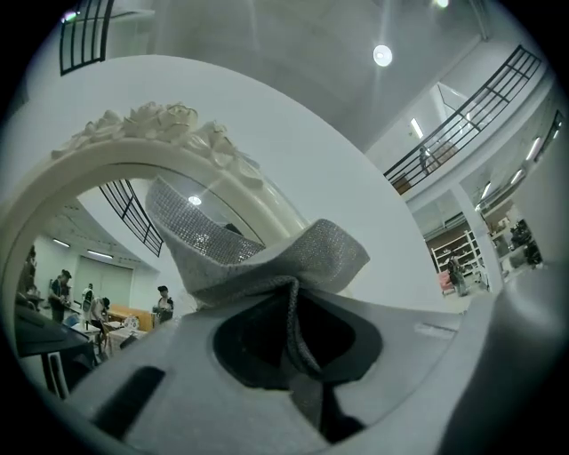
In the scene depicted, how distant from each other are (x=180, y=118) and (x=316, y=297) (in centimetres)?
23.1

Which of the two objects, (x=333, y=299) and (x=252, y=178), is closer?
(x=333, y=299)

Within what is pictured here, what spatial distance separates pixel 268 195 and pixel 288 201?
2.5 centimetres

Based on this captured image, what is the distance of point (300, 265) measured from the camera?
10.3 centimetres

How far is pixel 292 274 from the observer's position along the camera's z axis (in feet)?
0.339

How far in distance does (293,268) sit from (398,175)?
418.1cm

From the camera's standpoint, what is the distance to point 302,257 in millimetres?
103

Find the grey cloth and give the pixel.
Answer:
(266, 253)

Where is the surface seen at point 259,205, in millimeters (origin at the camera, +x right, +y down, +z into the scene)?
(-29, -21, 134)

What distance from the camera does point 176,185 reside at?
0.137 metres

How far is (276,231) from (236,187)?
6.3 centimetres

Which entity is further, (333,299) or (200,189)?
(200,189)

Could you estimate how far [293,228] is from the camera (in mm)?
136

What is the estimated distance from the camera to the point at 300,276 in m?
0.103

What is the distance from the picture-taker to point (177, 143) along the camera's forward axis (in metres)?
0.112

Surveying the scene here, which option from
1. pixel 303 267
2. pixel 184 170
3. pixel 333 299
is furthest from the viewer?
pixel 184 170

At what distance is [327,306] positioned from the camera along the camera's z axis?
7.6 centimetres

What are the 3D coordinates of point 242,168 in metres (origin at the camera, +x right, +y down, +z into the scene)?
(-0.050, -0.064, 0.138)
